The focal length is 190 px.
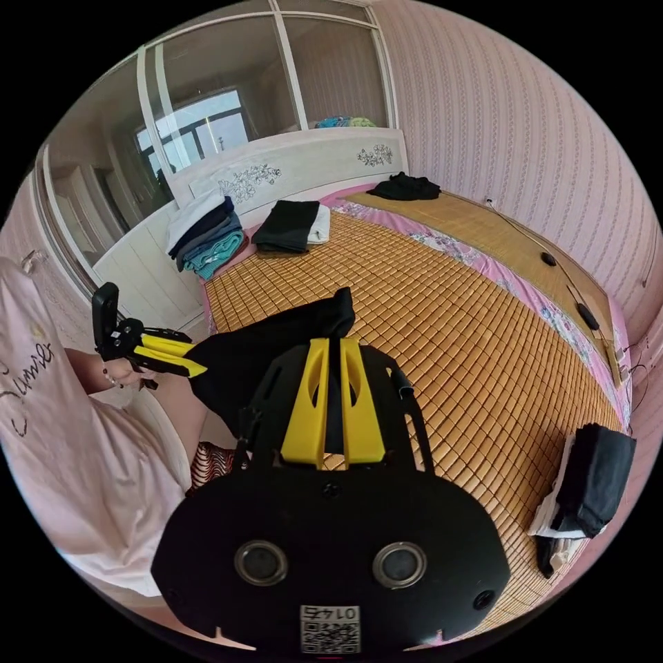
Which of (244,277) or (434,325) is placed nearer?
(434,325)

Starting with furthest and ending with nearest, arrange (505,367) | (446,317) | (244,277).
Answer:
(244,277)
(446,317)
(505,367)

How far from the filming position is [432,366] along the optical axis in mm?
450

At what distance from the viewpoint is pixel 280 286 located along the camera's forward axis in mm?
704

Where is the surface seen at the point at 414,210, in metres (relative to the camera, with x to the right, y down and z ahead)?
(0.528, -0.850, 1.047)

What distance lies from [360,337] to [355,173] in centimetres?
161.4

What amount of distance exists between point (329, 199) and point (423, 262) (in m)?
1.075

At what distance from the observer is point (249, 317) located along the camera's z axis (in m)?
0.634

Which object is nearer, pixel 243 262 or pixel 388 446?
pixel 388 446

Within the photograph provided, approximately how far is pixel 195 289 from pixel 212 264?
891 mm

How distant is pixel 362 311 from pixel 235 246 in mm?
660

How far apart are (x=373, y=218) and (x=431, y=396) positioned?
1030mm

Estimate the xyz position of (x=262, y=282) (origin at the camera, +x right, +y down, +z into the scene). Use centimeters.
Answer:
(-28.6, -23.2, 73.9)

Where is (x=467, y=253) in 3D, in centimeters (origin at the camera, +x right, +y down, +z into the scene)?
(60.9, -39.3, 71.2)

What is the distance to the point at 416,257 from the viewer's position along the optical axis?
2.367 ft

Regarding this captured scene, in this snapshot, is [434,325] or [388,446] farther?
[434,325]

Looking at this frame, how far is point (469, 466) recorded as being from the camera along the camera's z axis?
29.5 centimetres

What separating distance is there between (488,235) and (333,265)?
3.112 feet

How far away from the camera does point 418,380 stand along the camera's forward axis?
0.434 metres

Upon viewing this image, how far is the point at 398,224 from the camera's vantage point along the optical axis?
925mm

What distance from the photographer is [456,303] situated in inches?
21.68

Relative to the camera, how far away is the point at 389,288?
631mm

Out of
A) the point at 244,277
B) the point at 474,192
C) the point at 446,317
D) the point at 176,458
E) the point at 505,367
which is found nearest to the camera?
the point at 176,458
